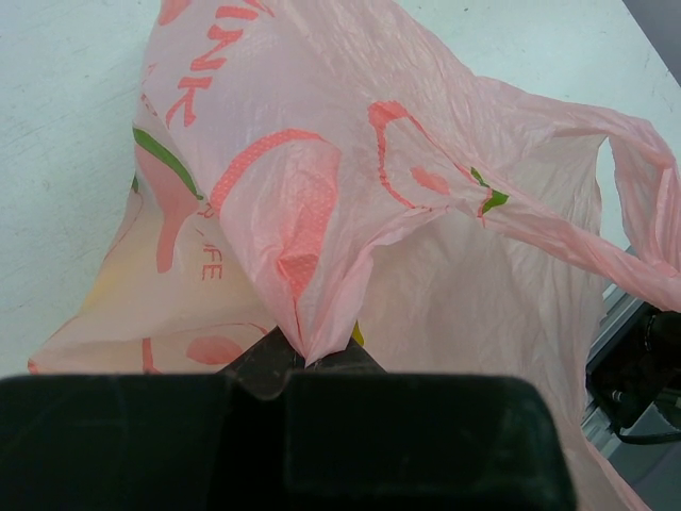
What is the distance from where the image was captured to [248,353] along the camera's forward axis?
0.09 m

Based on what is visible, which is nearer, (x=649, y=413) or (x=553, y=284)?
(x=553, y=284)

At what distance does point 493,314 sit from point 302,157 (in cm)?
26.1

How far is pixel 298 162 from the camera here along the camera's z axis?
0.15 m

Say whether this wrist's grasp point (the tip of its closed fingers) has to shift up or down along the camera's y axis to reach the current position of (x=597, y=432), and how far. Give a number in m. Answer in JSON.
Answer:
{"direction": "down", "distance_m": 0.151}

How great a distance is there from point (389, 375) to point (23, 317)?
0.35 metres

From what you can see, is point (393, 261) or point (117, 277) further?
point (393, 261)

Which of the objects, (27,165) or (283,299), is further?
(27,165)

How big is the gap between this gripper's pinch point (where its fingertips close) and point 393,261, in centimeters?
21.0

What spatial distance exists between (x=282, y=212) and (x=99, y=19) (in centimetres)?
32.1

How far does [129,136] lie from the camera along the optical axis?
33.0 cm

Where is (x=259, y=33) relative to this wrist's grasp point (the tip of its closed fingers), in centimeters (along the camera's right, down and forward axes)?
(-2.7, -11.7, 3.5)

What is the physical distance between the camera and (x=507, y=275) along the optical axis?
0.35m

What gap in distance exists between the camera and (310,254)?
12.6 centimetres

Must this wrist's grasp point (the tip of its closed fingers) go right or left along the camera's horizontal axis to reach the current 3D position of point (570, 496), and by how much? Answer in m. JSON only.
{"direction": "right", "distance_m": 0.023}

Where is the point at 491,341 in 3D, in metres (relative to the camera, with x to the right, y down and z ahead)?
(0.132, 0.068, 0.345)

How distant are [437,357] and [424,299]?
0.160 feet

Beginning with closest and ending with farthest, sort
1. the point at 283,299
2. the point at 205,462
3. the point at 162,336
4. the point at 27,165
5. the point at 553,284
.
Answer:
the point at 205,462, the point at 283,299, the point at 162,336, the point at 27,165, the point at 553,284

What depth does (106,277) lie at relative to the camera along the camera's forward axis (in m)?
0.30

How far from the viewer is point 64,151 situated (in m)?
0.32

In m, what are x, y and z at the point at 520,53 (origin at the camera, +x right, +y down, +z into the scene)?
(0.196, -0.214, 0.430)

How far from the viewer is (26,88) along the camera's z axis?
317 mm

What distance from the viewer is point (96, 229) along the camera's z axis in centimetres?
31.6

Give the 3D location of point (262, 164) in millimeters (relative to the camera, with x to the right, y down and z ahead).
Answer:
(-25, -33, 146)

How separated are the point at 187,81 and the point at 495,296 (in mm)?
287

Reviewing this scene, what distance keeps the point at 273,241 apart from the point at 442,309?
0.26 meters

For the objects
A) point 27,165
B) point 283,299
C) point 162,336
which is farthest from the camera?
point 27,165
